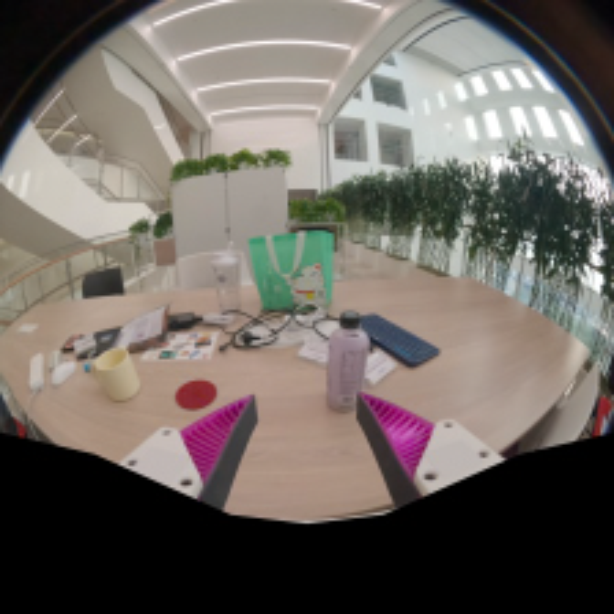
The range from the camera to the red round coaster at pixel (195,396) is forty-one centimetres.
The range from the camera to the green bag at pixel (286,272) is seventy-six centimetres.
The range from the camera to the lid at pixel (349,319) is thirty-six centimetres.
The range from the camera to the light wooden table at pixel (467,344) is fifty-six centimetres.
The range from the camera to the cream cup at pixel (116,374) is thirty-four centimetres.
The range from the camera to the spot at (212,212) is two hundred seventy-four centimetres.
The camera is separated from the spot at (152,176) by four hundred thirty-four centimetres.
